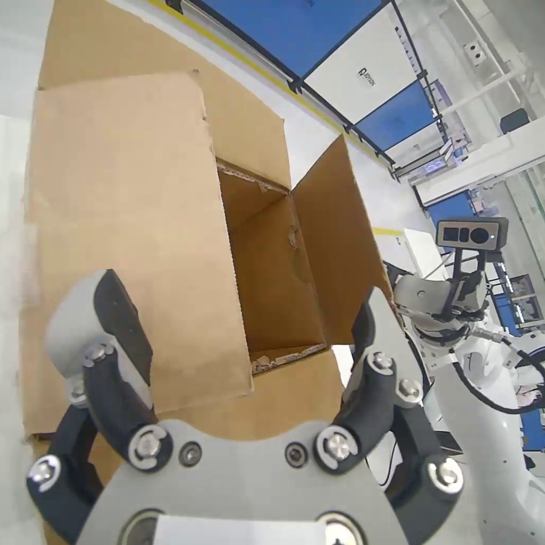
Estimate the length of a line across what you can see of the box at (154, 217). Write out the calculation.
True size ≈ 29.8 cm
Edge pixels: (28, 216), (368, 220)
Apparent size = sqrt((368 - 28)^2 + (220 - 216)^2) = 340 px
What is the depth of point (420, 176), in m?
6.027
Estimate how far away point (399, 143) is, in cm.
443.0
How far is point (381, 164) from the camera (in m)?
4.637
